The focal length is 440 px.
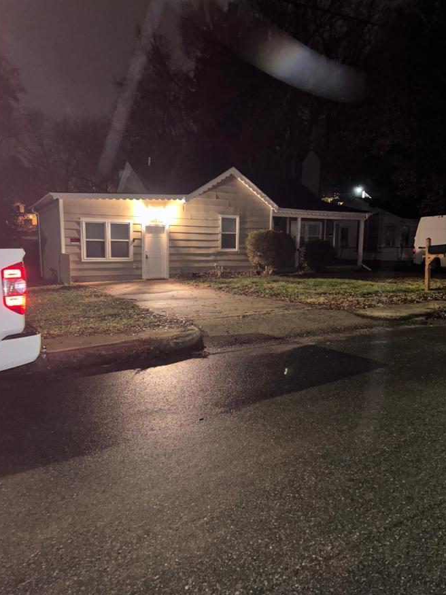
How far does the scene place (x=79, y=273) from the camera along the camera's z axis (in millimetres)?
14874

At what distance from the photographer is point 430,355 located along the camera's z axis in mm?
6236

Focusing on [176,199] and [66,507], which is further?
[176,199]

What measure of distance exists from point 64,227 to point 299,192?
1261cm

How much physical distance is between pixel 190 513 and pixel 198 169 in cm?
2068

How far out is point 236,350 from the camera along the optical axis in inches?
259

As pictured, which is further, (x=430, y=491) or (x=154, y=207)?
(x=154, y=207)

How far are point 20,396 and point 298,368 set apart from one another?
3288 mm

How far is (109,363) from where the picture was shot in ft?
19.4

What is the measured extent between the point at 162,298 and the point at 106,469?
321 inches

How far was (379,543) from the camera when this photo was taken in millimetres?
2366

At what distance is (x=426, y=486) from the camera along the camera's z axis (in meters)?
2.92

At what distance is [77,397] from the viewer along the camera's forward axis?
465 centimetres

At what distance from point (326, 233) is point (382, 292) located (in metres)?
10.1

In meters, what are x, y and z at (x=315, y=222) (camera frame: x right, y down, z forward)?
(4.58, -3.72, 21.52)

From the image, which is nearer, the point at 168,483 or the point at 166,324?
the point at 168,483

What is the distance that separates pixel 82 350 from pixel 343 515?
4252 mm

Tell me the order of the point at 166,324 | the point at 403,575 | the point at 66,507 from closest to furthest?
the point at 403,575
the point at 66,507
the point at 166,324

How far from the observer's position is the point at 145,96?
117 ft

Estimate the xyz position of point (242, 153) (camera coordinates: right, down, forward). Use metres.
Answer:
(1.46, -10.87, 32.87)

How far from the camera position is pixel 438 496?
280cm

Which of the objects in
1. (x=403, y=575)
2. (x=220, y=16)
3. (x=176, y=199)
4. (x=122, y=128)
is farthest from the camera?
(x=122, y=128)

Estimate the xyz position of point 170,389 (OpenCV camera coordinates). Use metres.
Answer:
(-0.59, 1.03, 4.91)
